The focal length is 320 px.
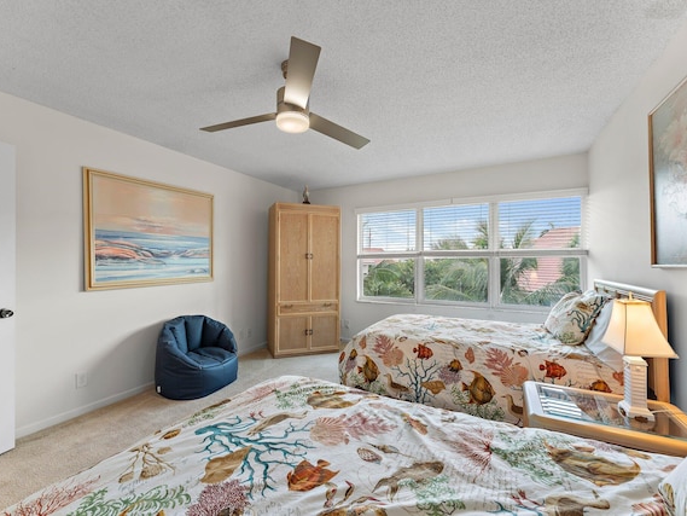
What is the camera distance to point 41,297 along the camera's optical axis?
7.69 feet

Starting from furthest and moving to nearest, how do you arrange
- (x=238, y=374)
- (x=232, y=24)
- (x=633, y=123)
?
(x=238, y=374) → (x=633, y=123) → (x=232, y=24)

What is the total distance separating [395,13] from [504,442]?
1839 mm

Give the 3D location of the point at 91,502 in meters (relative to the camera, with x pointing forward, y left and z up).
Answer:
(0.75, 0.62, -0.59)

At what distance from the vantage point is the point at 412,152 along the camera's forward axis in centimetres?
348

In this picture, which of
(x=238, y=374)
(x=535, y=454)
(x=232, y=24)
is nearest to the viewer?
(x=535, y=454)

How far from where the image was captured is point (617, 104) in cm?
248

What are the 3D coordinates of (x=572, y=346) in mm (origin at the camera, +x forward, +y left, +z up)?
(2294, -1584, -610)

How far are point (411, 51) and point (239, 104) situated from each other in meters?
1.27

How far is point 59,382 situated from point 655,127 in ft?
14.5

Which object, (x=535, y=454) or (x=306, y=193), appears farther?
(x=306, y=193)

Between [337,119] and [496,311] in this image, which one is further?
[496,311]

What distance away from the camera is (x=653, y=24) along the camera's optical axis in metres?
1.66

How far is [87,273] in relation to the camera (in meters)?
2.61

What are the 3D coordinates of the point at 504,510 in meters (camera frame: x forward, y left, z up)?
(0.77, -0.37, -0.59)

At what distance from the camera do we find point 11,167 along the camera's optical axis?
206cm

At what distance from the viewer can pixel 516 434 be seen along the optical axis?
1.14m

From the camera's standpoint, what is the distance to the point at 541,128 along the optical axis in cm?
292

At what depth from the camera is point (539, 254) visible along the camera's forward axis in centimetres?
385

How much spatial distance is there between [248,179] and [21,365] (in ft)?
9.79

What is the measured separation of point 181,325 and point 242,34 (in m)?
2.72

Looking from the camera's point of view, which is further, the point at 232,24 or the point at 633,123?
the point at 633,123

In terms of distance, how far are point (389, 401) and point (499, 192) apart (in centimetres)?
342
